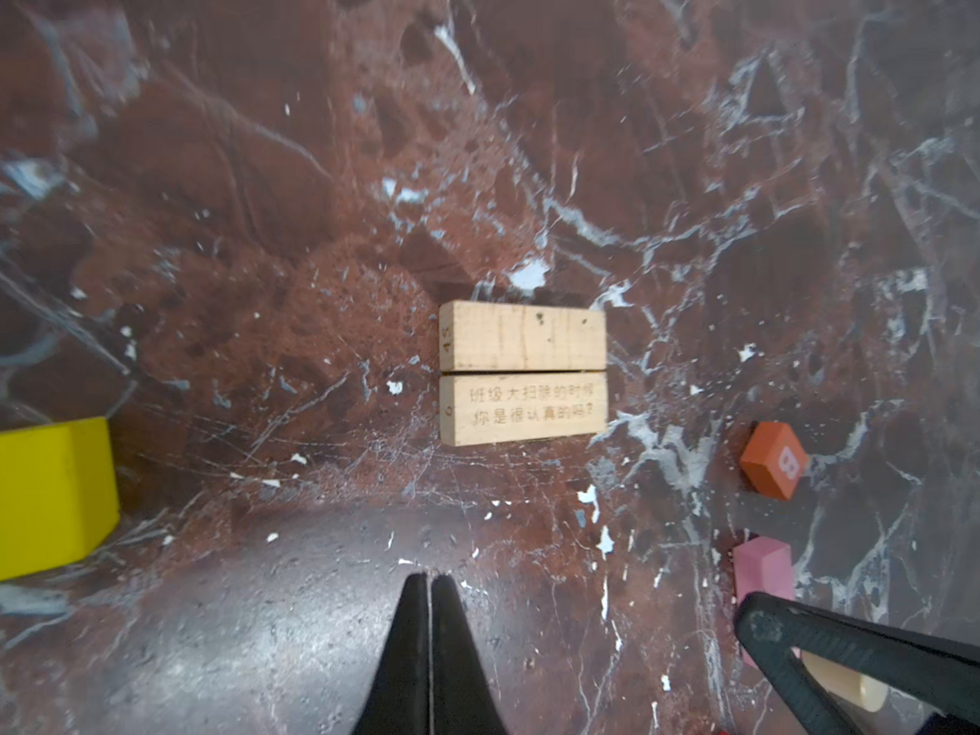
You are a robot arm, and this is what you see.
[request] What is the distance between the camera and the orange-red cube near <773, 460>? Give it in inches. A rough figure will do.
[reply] 9 inches
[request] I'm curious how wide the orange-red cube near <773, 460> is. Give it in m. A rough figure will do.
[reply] 0.04 metres
